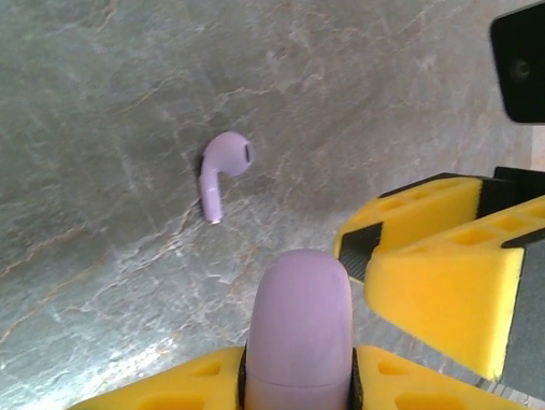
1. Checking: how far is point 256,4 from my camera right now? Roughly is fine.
7 in.
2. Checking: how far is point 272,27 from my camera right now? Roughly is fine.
7 in.
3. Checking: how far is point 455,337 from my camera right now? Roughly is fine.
4 in.
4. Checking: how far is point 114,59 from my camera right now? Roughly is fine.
5 in.
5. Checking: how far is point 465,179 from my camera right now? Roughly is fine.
6 in.
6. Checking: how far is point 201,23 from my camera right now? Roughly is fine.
6 in.
